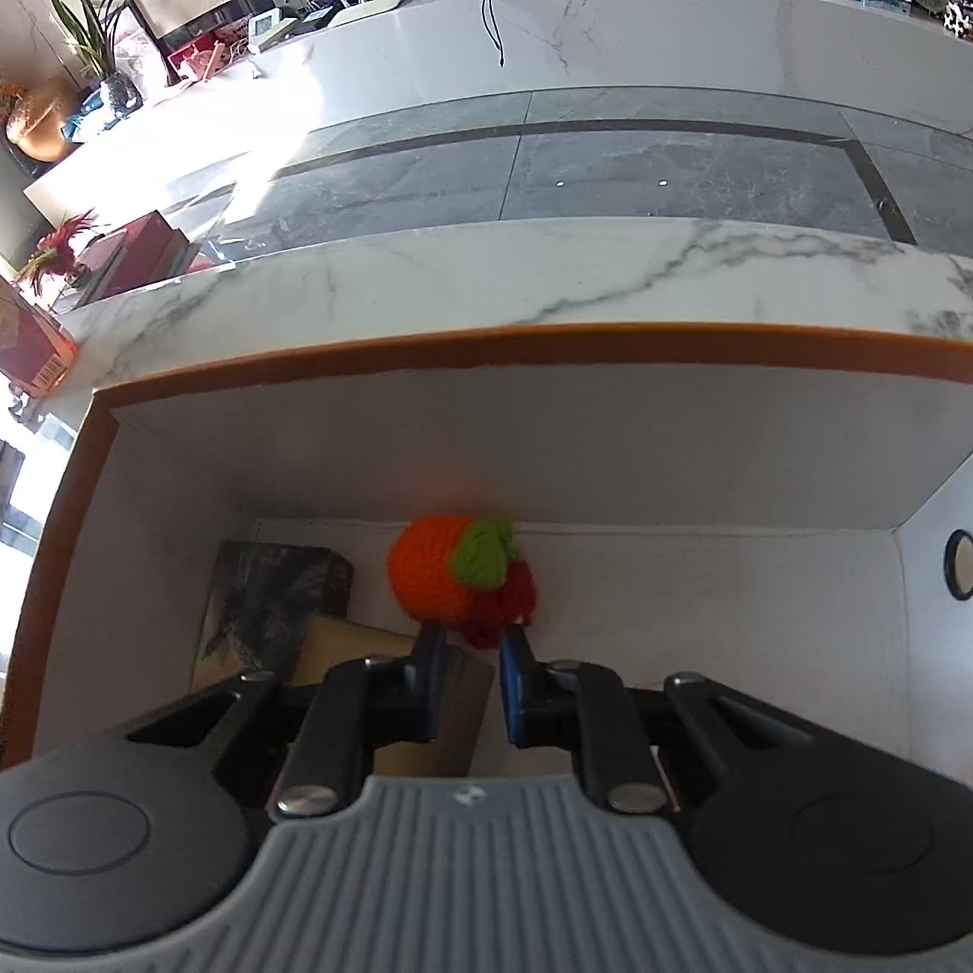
Query: Does the orange crocheted toy at pixel x=456, y=572 fit in 0.03 m of space side to side?
Result: No
